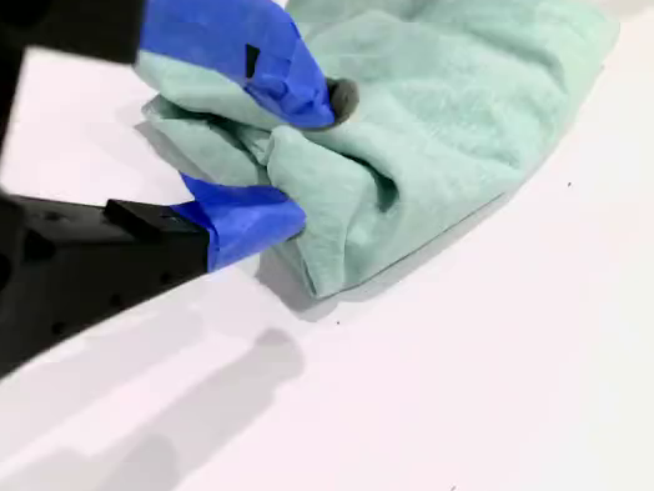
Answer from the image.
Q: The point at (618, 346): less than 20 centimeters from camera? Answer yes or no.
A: Yes.
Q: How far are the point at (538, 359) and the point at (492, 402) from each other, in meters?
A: 0.014 meters.
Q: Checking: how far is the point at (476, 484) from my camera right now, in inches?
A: 3.4 inches.
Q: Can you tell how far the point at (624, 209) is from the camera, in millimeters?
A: 122 millimeters.
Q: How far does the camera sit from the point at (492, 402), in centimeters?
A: 9.4 centimeters.
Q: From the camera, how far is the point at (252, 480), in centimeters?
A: 9.1 centimeters.
